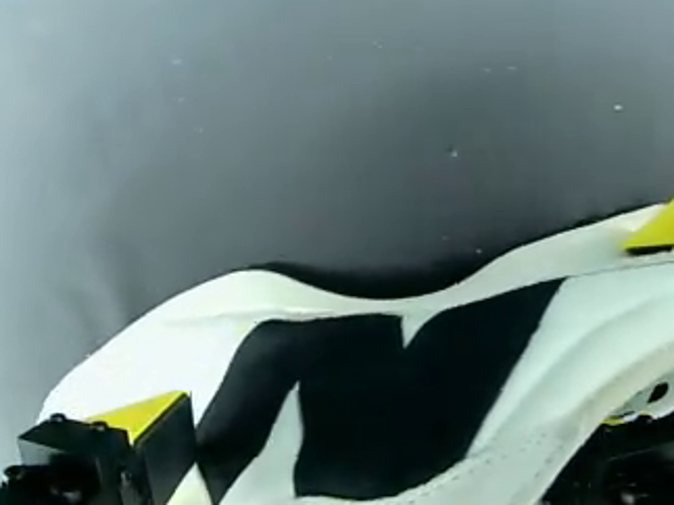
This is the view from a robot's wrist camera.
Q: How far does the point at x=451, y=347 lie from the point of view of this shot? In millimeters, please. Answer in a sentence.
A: From the lens, the point at x=451, y=347 is about 89 mm away.
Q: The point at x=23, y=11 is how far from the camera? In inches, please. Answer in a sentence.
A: The estimated depth of the point at x=23, y=11 from the camera is 6.1 in.
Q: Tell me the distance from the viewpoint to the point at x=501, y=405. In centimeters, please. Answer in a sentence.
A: Along the camera's viewing axis, the point at x=501, y=405 is 7.2 cm out.
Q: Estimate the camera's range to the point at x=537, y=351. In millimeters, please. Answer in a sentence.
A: The camera is separated from the point at x=537, y=351 by 77 mm.
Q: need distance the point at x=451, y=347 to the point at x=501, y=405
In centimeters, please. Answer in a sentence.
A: The real-world distance between the point at x=451, y=347 and the point at x=501, y=405 is approximately 2.0 cm.
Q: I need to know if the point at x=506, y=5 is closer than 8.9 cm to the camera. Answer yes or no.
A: No.
